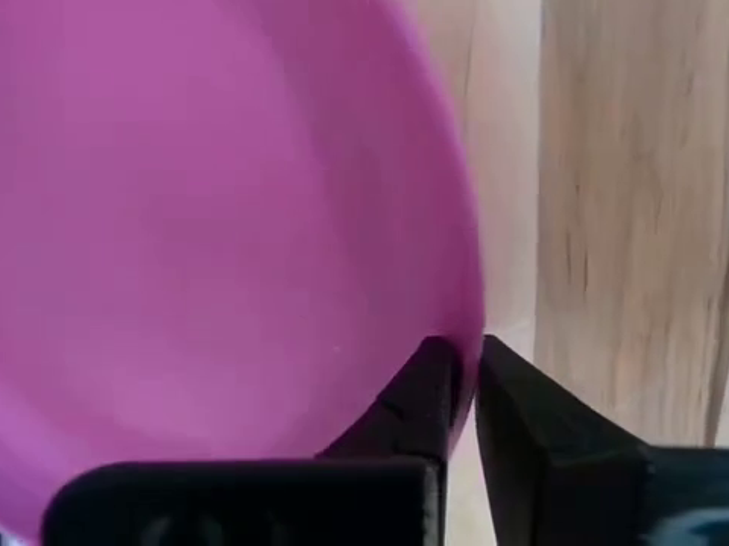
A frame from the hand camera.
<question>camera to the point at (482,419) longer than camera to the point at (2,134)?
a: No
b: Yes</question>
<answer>a</answer>
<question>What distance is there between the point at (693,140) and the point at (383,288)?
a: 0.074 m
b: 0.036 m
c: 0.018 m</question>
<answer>a</answer>
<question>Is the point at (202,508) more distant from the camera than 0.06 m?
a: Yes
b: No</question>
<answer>b</answer>
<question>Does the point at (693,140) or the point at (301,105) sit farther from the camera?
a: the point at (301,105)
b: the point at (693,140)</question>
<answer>a</answer>
